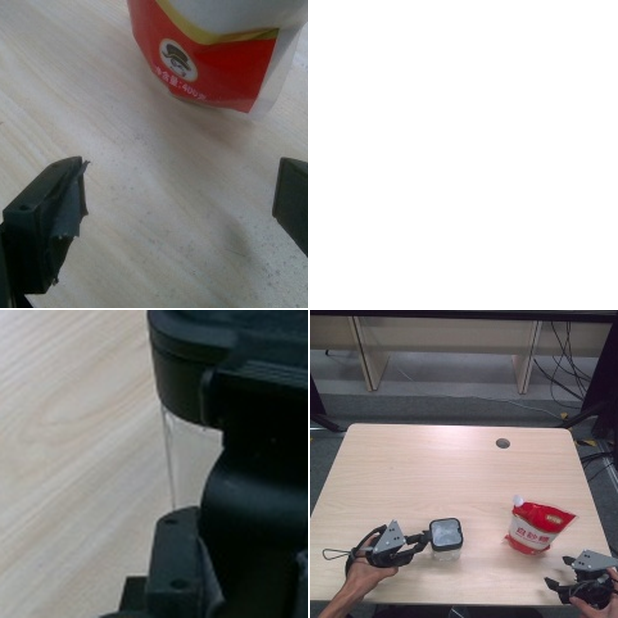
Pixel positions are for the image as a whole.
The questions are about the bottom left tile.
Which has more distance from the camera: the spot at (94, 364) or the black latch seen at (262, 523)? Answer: The spot at (94, 364).
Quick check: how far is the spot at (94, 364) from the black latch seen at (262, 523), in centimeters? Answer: 19.8 centimeters or so.
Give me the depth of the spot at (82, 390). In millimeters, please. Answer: Roughly 243 millimeters from the viewpoint.
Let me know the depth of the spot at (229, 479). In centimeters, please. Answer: Approximately 7.8 centimeters.
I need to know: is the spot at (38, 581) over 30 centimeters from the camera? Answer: no
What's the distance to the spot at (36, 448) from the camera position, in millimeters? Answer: Its depth is about 217 millimeters.
